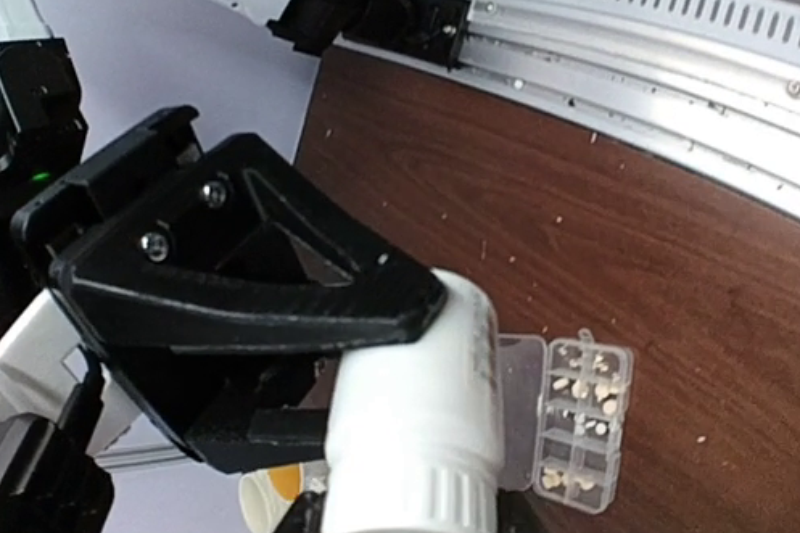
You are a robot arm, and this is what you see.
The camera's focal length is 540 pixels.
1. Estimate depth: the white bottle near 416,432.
~8.4cm
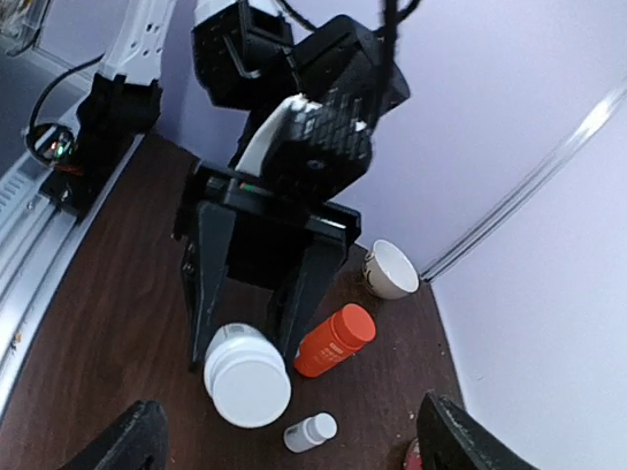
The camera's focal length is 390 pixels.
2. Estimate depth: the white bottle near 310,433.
~36.3cm
